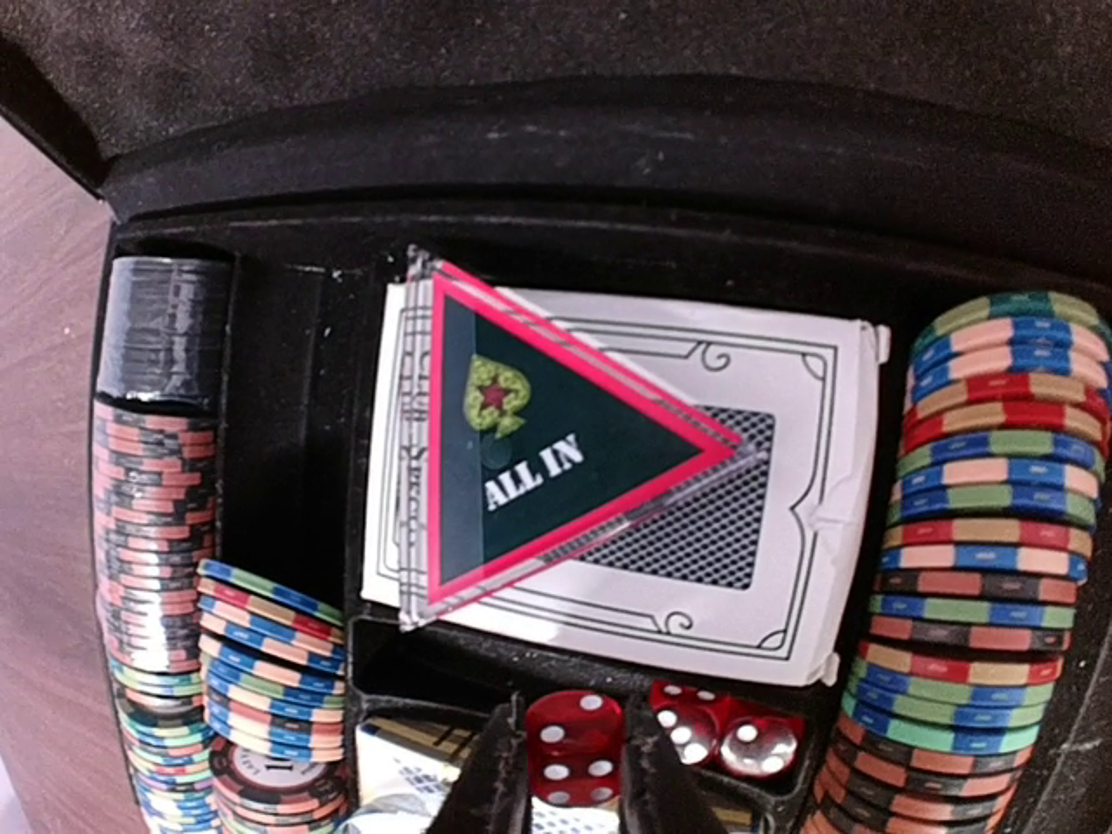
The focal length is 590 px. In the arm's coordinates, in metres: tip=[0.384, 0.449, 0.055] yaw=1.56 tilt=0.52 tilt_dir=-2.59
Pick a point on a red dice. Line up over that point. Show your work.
Red dice: pixel (577, 725)
Going straight down, the gripper lands at: (573, 729)
Gap right in the image ~ 0.003 m
Gap up in the image ~ 0.005 m
Image right, in the arm's axes = (cos(yaw), sin(yaw)) = (cos(1.56), sin(1.56)) = (0.011, 1.000)
Image up, in the arm's axes = (-sin(yaw), cos(yaw)) = (-1.000, 0.011)
Move = gap right * image right + gap up * image up = 0.003 * (0.011, 1.000) + 0.005 * (-1.000, 0.011) = (-0.005, 0.003) m
New position = tip + move = (0.384, 0.449) + (-0.005, 0.003) = (0.379, 0.452) m
Length of the move = sqrt((-0.005)**2 + 0.003**2) = 0.006 m
Already lined up (within 0.02 m)? 0.006 < 0.02, so yes
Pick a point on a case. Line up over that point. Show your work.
Case: pixel (233, 134)
Going straight down, the gripper lands at: (573, 729)
Gap right in the image ~ -0.071 m
Gap up in the image ~ 0.117 m
Image right, in the arm's axes = (cos(yaw), sin(yaw)) = (cos(1.56), sin(1.56)) = (0.011, 1.000)
Image up, in the arm's axes = (-sin(yaw), cos(yaw)) = (-1.000, 0.011)
Move = gap right * image right + gap up * image up = -0.071 * (0.011, 1.000) + 0.117 * (-1.000, 0.011) = (-0.118, -0.070) m
New position = tip + move = (0.384, 0.449) + (-0.118, -0.070) = (0.266, 0.379) m
Length of the move = sqrt((-0.118)**2 + (-0.070)**2) = 0.137 m
Already lined up (within 0.02 m)? 0.137 >= 0.02, so no
